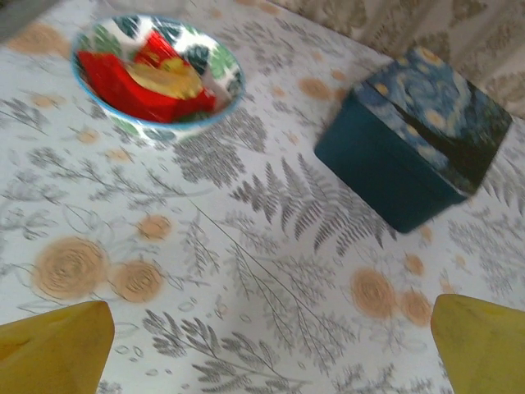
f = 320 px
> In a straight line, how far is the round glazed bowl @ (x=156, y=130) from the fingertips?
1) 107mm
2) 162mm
2)
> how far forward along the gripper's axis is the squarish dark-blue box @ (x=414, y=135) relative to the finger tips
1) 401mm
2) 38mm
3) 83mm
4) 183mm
4)
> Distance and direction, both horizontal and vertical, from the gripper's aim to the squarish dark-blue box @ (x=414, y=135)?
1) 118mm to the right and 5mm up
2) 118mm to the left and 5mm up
1)
